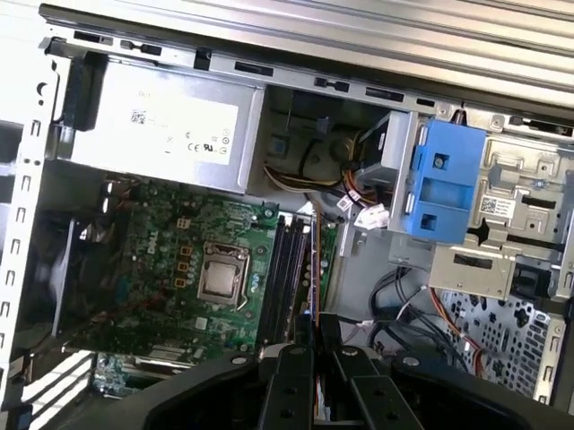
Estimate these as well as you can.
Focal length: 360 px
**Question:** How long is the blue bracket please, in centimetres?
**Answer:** 8.1 cm.

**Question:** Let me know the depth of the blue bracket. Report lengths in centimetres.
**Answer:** 24.6 cm.

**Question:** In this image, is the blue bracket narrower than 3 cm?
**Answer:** No.

